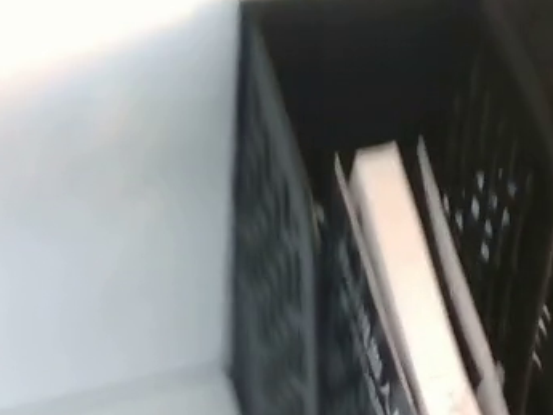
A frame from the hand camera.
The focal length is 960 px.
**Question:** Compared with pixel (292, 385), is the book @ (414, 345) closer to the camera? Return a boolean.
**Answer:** true

